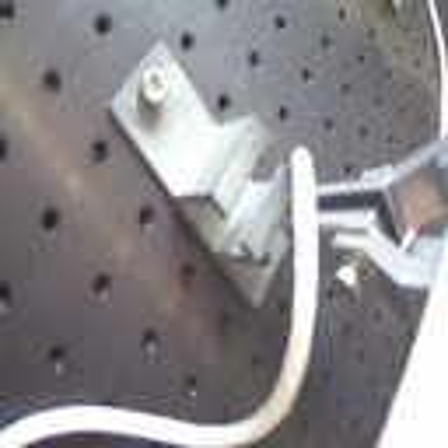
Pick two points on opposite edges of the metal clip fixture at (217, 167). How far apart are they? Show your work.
True size ≈ 3.5 cm
Endpoints: (176, 198), (263, 134)
Apparent size = √((263 − 176)² + (198 − 134)²) = 108 px
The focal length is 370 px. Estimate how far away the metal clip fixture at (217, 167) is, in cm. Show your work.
Depth = focal length × true size / apparent size = 370 × 3.5 / 108 = 12.0 cm
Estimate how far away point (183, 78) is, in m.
0.134
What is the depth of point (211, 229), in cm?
14.3
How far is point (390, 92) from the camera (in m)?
0.231
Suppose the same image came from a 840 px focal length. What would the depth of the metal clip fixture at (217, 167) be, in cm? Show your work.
Depth = focal length × true size / apparent size = 840 × 3.5 / 108 = 27.2 cm
